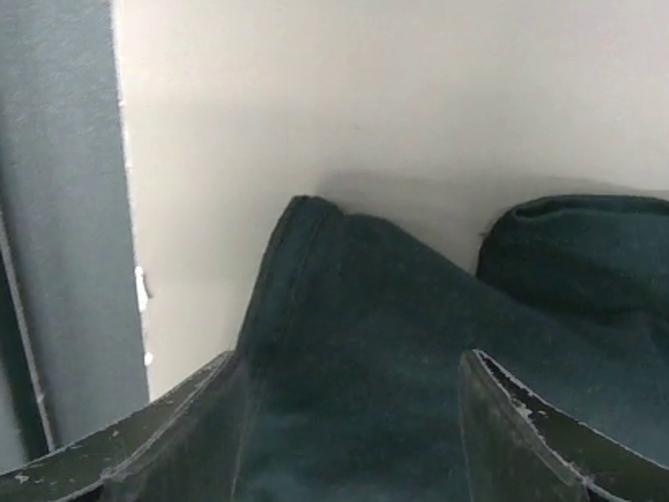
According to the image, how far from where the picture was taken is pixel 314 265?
0.16m

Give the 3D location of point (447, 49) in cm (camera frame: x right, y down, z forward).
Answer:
(2.6, -4.6, 14.6)

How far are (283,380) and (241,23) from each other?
9.0cm

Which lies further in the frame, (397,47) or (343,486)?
(343,486)

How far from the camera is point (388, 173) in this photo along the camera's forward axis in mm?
161

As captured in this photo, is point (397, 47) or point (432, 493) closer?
point (397, 47)

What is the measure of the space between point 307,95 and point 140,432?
0.287ft

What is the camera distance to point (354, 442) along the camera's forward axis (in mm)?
181

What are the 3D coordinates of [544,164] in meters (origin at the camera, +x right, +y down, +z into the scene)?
(0.054, -0.022, 0.162)

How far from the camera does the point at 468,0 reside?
0.463 ft

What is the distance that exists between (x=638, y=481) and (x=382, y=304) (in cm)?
9.8

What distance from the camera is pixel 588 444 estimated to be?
8.8cm

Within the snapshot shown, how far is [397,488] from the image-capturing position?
0.18 meters

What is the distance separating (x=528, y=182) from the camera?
164 mm

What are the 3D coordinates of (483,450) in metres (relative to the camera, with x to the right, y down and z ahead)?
(0.028, 0.037, 0.116)

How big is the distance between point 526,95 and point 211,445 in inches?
4.21

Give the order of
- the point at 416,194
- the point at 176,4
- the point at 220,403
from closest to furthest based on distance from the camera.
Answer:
the point at 220,403 < the point at 176,4 < the point at 416,194

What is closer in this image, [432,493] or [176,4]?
[176,4]

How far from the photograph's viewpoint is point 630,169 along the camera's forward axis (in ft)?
0.54

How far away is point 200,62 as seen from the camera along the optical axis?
14.5 centimetres

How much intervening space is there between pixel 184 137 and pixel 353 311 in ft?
0.20

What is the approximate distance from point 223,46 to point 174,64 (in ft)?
0.04

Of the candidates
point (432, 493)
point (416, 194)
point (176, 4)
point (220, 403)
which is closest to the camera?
point (220, 403)
